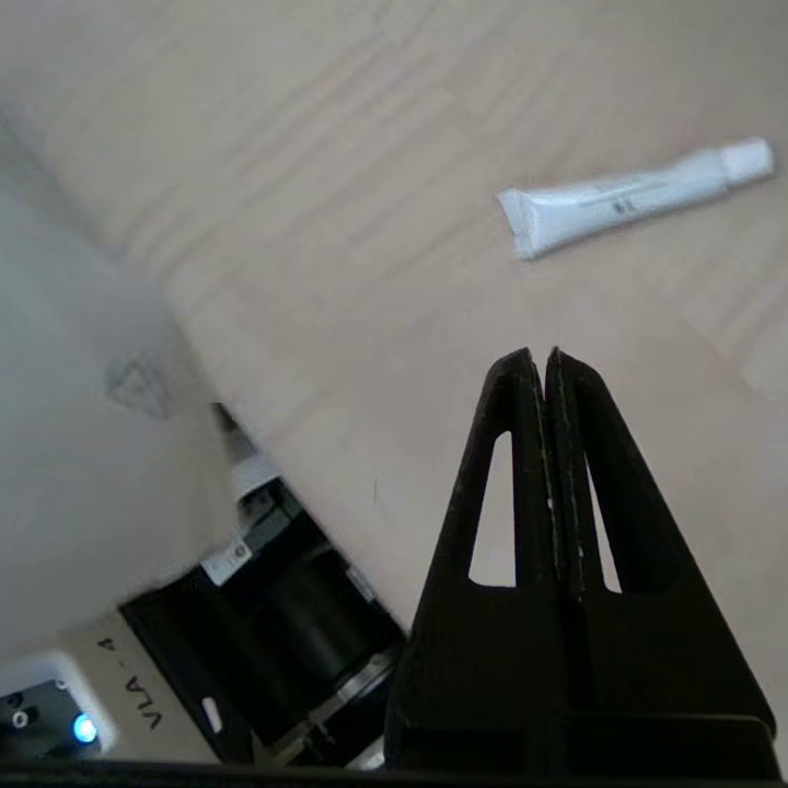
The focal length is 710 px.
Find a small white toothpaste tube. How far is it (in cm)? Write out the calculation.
Pixel: (557, 215)
Edges: (511, 227), (768, 142)
Size in the image = sqrt((768 - 511)^2 + (227 - 142)^2) = 271 px
Real size ≈ 7.4 cm
Depth = focal length * real size / size in the image = 710 * 7.4 / 271 = 19.4 cm
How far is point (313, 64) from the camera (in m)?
0.24
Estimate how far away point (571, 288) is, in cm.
20.4
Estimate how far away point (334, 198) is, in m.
0.23
